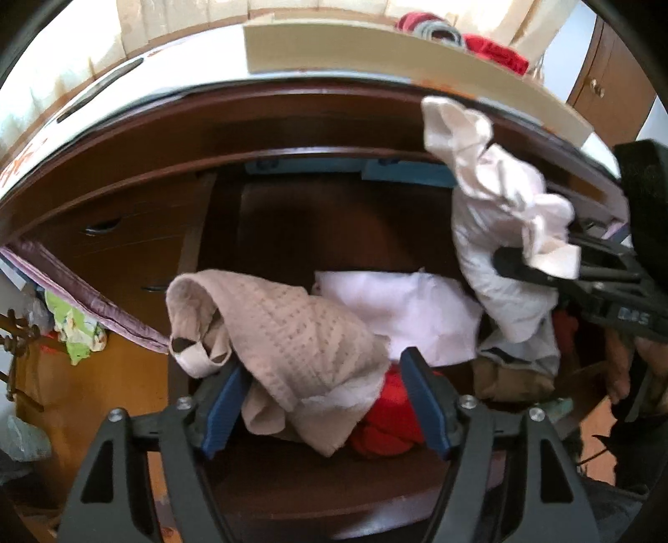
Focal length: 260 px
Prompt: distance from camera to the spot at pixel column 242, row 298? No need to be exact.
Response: 10 centimetres.

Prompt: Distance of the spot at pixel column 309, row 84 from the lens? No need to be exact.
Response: 9 centimetres.

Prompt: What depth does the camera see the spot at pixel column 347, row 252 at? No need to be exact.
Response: 22 centimetres.

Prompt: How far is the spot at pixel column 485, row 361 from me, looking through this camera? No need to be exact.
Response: 17 centimetres.

